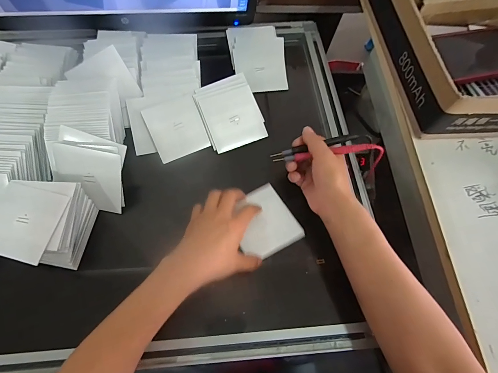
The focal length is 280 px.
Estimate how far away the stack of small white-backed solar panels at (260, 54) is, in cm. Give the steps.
Endpoints: (256, 26), (256, 93)
Actual span ≈ 12.2 cm
Apparent span = 93 − 26 = 67 px
Distance = focal length × actual span ÷ apparent span = 280 × 12.2 ÷ 67 = 51.0 cm
